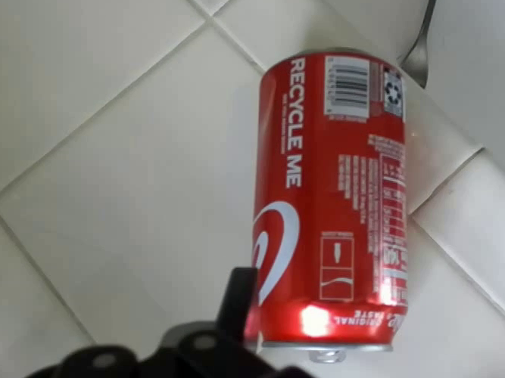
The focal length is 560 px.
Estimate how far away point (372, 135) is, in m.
0.218
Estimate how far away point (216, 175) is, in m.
0.287
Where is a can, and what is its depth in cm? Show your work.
Pixel: (328, 196)
Endpoints: (254, 200), (406, 210)
Apparent size = sqrt((406 - 254)^2 + (210 - 200)^2) = 152 px
Real size: about 6.2 cm
Distance from the camera = focal length * real size / apparent size = 560 * 6.2 / 152 = 22.8 cm
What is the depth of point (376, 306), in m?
0.206
